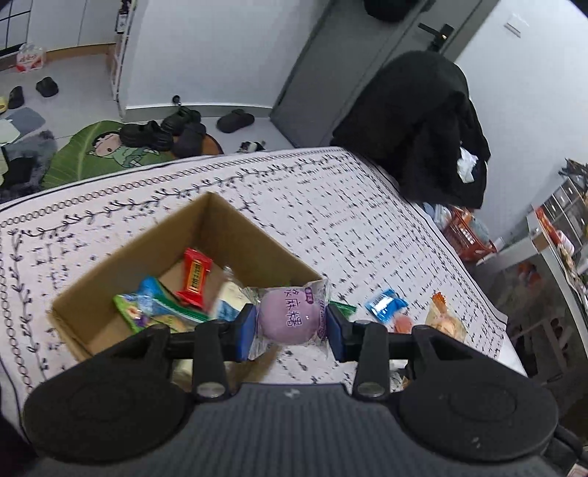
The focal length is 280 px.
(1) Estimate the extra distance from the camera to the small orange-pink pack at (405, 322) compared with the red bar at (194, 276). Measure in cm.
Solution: About 8.4 centimetres
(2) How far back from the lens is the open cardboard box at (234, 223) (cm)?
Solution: About 27.2 centimetres
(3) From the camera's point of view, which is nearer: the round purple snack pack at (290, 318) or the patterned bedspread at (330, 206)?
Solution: The round purple snack pack
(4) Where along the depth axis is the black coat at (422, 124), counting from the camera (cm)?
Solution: About 53.4 centimetres
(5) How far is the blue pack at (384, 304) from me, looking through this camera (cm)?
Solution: About 38.3 centimetres
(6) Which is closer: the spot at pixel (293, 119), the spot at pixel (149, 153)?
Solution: The spot at pixel (149, 153)
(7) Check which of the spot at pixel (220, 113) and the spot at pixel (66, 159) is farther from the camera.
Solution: The spot at pixel (220, 113)
